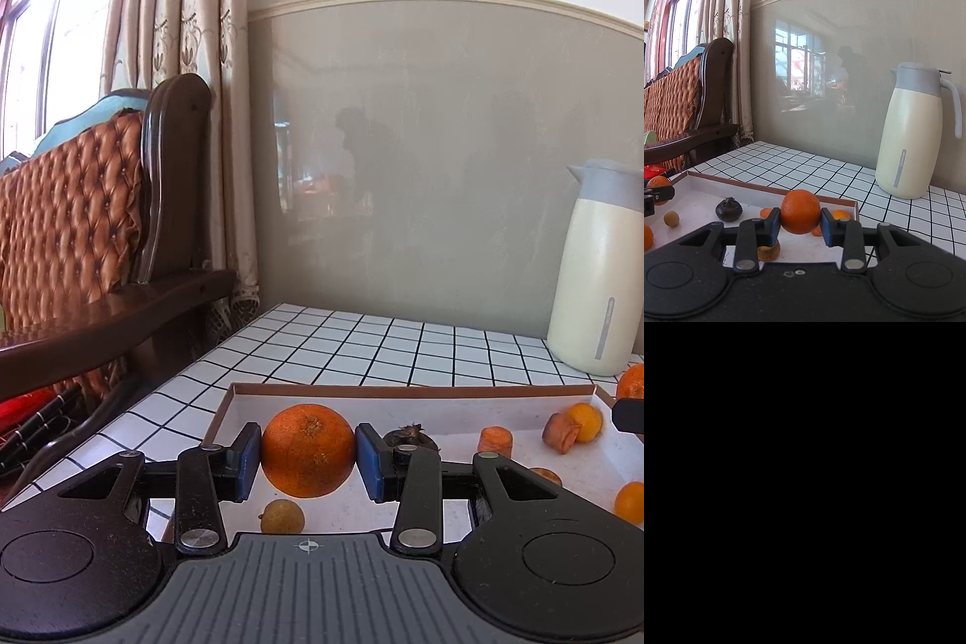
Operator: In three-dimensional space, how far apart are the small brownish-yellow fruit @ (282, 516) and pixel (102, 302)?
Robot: 37.4cm
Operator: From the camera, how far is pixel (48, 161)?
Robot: 54.7cm
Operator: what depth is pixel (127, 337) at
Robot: 37.6cm
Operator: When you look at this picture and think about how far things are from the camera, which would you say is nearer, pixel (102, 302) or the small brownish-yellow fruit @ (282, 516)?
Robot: the small brownish-yellow fruit @ (282, 516)
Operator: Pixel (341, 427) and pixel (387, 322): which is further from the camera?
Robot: pixel (387, 322)
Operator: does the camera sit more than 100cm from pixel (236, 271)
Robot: no
